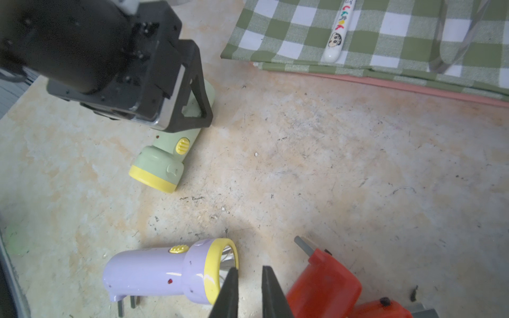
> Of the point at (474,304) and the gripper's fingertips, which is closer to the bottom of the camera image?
the point at (474,304)
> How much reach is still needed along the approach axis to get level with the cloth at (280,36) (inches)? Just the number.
7.1
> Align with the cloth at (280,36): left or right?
right
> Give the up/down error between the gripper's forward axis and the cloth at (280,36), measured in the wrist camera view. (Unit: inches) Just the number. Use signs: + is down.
-4.8
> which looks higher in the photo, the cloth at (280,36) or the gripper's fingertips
the cloth at (280,36)
